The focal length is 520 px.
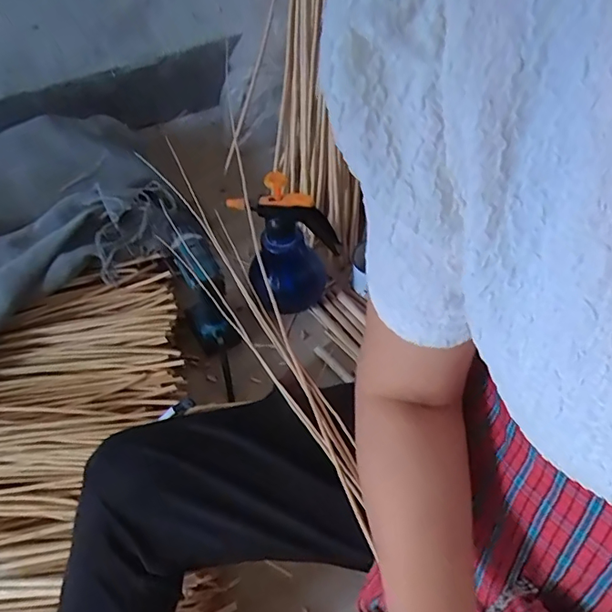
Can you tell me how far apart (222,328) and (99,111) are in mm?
557

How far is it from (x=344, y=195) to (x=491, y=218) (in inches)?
34.46

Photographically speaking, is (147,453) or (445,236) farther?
(147,453)

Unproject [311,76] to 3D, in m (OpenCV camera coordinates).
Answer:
(0.010, -0.457, 1.036)

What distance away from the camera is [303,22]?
3.287 ft

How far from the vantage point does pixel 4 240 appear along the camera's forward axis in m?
0.90

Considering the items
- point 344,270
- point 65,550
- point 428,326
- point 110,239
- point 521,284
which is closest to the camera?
point 521,284

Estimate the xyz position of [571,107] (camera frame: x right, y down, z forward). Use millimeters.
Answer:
(101, -75, 197)

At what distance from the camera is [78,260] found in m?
0.88

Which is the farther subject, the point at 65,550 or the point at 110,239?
the point at 110,239

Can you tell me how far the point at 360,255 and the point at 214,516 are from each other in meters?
0.67

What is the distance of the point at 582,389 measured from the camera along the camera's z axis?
239 millimetres

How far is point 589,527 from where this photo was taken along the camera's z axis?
335mm

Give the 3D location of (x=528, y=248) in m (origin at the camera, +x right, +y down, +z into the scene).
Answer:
(0.098, -0.026, 0.229)

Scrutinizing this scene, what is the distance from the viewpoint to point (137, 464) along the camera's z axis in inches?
17.68

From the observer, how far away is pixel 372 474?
37.6cm

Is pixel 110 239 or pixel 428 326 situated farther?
pixel 110 239

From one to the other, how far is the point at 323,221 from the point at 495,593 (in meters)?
0.61

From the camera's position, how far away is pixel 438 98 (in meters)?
0.22

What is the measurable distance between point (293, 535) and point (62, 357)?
58.0 centimetres

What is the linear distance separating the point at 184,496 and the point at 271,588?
354 millimetres

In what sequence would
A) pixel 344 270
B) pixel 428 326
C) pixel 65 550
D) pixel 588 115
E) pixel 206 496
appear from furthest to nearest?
pixel 344 270 → pixel 65 550 → pixel 206 496 → pixel 428 326 → pixel 588 115

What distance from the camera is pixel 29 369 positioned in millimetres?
845
